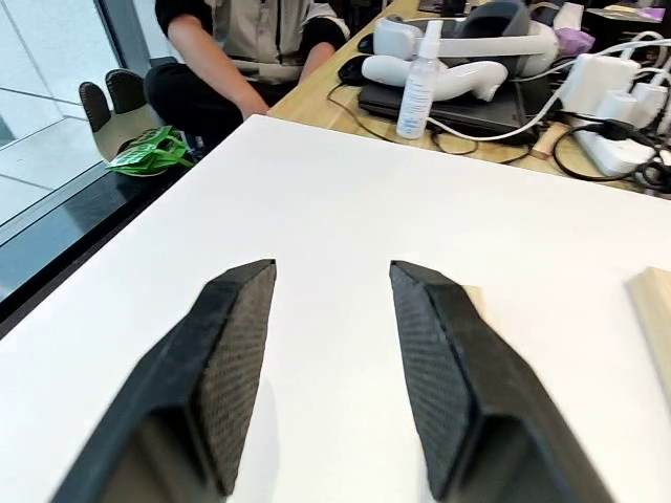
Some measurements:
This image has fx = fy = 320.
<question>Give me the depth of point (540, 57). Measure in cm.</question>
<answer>51.8 cm or so.</answer>
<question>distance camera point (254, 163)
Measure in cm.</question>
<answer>I'd estimate 37.9 cm.</answer>
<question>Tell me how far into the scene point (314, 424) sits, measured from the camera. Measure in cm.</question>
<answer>About 19.0 cm.</answer>
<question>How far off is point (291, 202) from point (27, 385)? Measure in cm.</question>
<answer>Around 24.5 cm.</answer>
